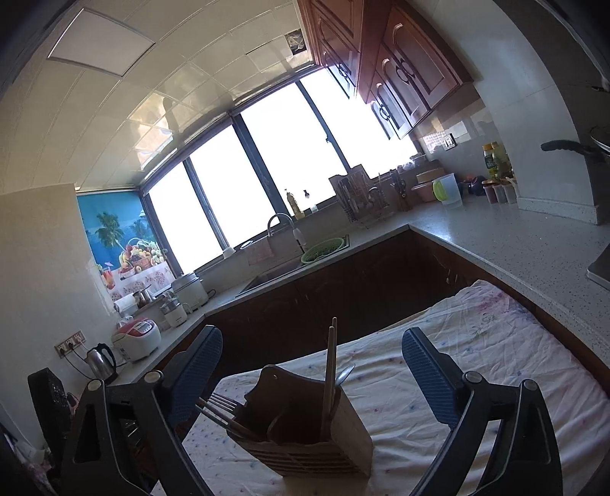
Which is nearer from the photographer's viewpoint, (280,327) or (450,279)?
(450,279)

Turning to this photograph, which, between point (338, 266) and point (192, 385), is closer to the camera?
point (192, 385)

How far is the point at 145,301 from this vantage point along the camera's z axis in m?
1.565

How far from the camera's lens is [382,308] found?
1.294 metres

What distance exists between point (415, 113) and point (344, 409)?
1203 mm

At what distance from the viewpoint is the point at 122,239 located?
1.670m

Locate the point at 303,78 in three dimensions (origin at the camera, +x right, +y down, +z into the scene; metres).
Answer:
(-0.057, -1.642, 1.635)

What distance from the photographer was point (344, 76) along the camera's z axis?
3.830 feet

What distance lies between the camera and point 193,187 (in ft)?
6.622

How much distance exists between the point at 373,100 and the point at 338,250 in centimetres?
110.0

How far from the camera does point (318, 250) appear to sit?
1.530 m

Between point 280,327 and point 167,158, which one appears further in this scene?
point 167,158

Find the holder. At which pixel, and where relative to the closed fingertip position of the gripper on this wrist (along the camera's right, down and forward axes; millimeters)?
[305, 431], offset (-6, 158, 90)

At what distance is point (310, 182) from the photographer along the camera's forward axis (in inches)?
73.61

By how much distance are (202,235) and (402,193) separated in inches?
71.81

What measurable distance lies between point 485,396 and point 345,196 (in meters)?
1.534

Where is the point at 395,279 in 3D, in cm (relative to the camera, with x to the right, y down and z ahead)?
(47.2, 9.3, 123.3)

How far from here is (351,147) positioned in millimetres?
1758
